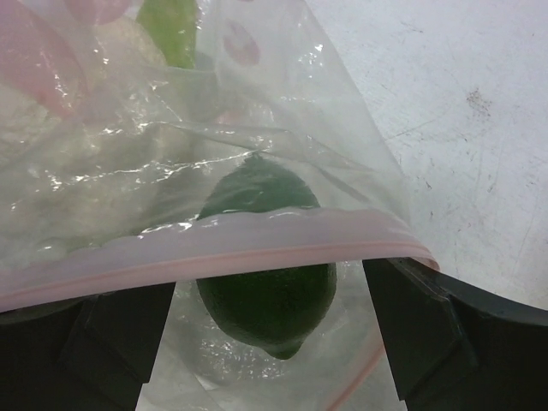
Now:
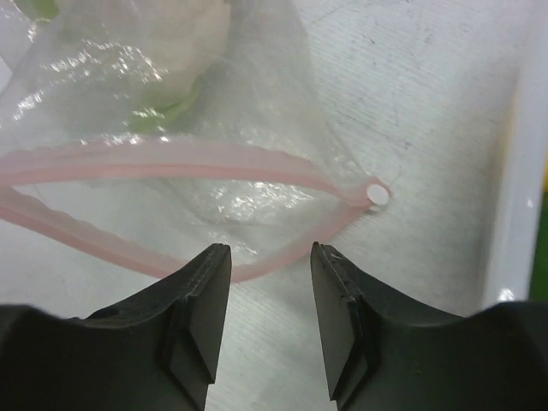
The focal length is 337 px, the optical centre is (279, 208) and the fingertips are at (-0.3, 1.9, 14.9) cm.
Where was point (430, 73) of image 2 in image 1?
[495, 230]
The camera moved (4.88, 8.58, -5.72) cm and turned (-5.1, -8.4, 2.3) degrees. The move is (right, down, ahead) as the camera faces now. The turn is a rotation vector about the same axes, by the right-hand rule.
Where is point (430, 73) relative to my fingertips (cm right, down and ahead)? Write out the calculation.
Match in image 1: (495, 230)
Lens distortion: small
Corrected for the turn = (495, 230) rotated by (5.1, 8.4, -2.3) degrees = (573, 190)
Parallax in x = 573 − 430 = 143 px
Pixels from centre = 573 − 279 = 294 px
Depth = (focal length × move right − pixels from centre × move ahead) ÷ parallax = (337 × 4.88 − 294 × (-5.72)) ÷ 143 = (1644.56 − (-1681.68)) ÷ 143 = 3326.24 ÷ 143 = 23.3 cm
Right of the camera ≈ 10.5 cm
Down from the camera ≈ -9.5 cm
From the fingertips = (right, down, depth) − fingertips = (10.5, -9.5, 23.3) − (-0.3, 1.9, 14.9) = (10.8, -11.4, 8.4) cm
Between the fingers? no
